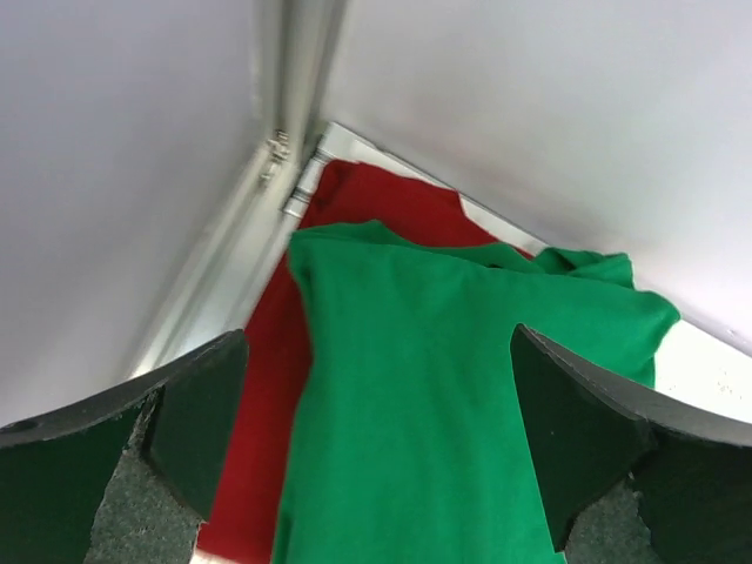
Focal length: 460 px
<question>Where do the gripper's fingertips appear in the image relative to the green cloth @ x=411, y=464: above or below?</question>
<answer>above</answer>
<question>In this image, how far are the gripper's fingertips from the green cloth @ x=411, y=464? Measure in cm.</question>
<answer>10.1</answer>
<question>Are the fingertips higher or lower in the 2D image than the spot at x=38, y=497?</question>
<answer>higher</answer>
